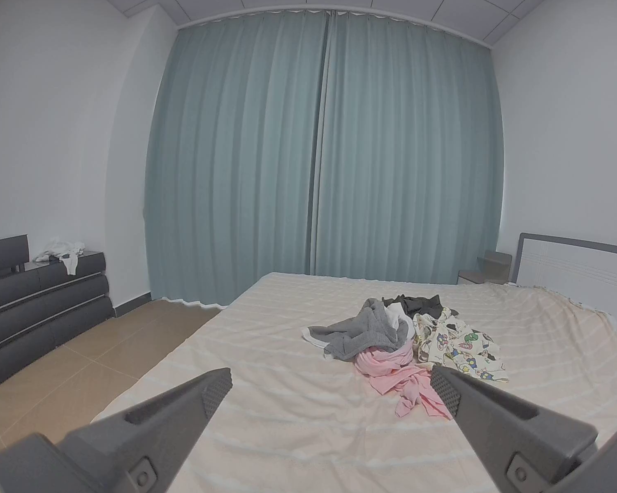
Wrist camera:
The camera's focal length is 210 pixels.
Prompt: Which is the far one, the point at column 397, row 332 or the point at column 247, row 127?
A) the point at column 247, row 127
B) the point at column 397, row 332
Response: A) the point at column 247, row 127

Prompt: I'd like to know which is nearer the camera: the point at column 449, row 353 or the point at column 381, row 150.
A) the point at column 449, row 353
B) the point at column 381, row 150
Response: A) the point at column 449, row 353

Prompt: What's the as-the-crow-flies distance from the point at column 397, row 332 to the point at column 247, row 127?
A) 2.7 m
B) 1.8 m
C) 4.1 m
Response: B) 1.8 m

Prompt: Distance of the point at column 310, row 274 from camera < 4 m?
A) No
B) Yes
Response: B) Yes

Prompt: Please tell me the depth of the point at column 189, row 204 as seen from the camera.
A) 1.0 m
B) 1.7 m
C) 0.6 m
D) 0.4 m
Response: B) 1.7 m

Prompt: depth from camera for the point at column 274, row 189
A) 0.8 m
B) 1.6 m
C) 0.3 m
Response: B) 1.6 m

